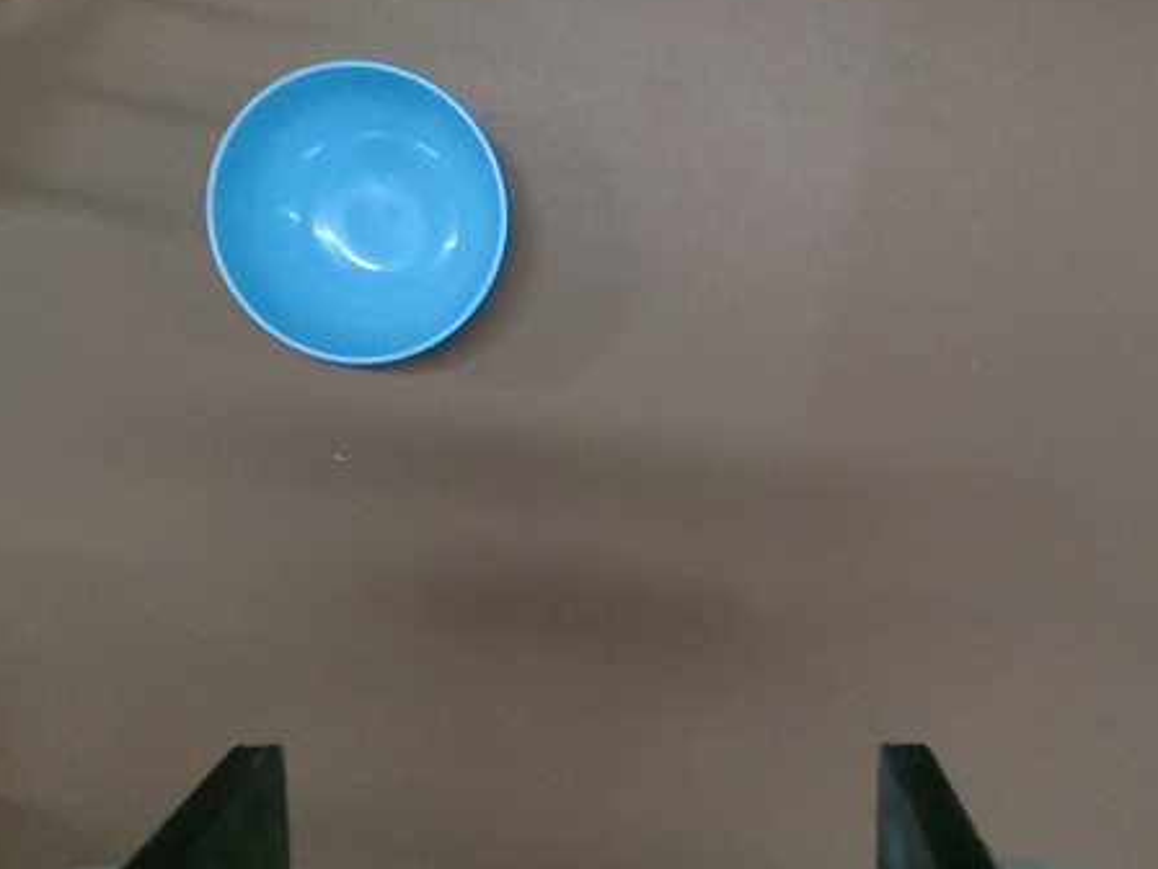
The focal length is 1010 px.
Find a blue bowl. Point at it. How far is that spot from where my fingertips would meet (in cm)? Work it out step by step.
Where the fingertips would meet: pixel (586, 765), depth ≈ 16.4 cm
Blue bowl: pixel (357, 205), depth ≈ 48.3 cm
Ahead = object depth - fingertip depth = 48.3 - 16.4 = 31.9 cm
Right of the fingertips ≈ -13.0 cm
Down from the fingertips ≈ -15.0 cm
Straight-line distance = sqrt(ahead^2 + right^2 + down^2) = sqrt(31.9^2 + (-13.0)^2 + (-15.0)^2) = 37.6 cm
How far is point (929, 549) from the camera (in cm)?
52.7
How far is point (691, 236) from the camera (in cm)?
50.4
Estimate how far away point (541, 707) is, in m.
0.53
